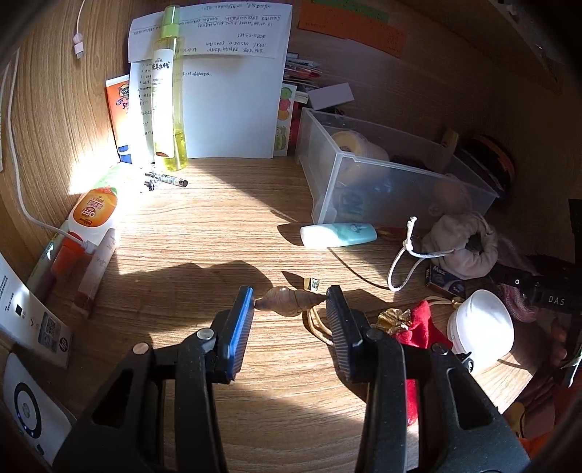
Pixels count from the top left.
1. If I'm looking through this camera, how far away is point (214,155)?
I'd say 29.0 centimetres.
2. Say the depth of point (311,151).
The depth is 22.8 centimetres.
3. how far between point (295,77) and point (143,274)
Somewhere around 29.0 centimetres.
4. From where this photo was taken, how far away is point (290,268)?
Close to 17.0 centimetres.
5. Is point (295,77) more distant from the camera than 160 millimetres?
Yes.
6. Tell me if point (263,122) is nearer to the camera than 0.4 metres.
Yes.
